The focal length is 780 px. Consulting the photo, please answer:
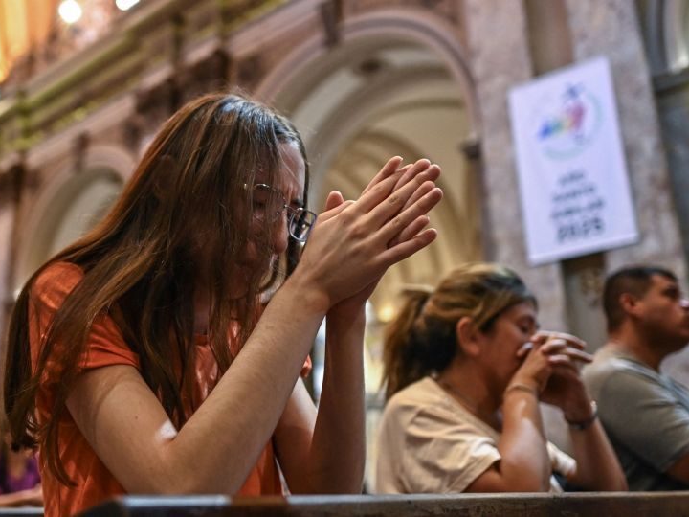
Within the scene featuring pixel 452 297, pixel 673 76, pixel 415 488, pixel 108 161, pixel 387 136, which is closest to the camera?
pixel 415 488

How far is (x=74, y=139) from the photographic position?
9.16 m

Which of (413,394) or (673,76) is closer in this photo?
(413,394)

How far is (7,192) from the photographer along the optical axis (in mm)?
9830

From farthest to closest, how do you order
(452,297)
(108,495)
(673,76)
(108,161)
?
(108,161) > (673,76) > (452,297) > (108,495)

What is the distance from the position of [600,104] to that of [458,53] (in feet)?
4.46

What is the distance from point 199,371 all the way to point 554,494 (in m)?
0.50

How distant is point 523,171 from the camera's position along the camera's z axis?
5.09 meters

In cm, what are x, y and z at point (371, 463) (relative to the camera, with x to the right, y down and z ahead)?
(33, 254, 975)

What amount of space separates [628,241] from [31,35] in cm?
893

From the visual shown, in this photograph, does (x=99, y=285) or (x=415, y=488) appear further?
(x=415, y=488)

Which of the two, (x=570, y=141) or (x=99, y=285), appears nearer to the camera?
(x=99, y=285)

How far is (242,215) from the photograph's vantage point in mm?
1087

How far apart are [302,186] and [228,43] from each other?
6.77 m

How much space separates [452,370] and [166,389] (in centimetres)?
126

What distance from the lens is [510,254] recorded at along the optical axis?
16.8 ft

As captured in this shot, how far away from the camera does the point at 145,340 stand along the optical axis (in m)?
1.01

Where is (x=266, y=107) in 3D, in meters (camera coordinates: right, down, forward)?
(-0.12, -0.24, 1.24)

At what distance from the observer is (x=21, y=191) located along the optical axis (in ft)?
32.2

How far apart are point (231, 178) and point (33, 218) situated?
358 inches

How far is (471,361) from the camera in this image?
211 centimetres

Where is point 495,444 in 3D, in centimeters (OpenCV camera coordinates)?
(35, 44, 187)

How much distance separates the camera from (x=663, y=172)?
466 cm
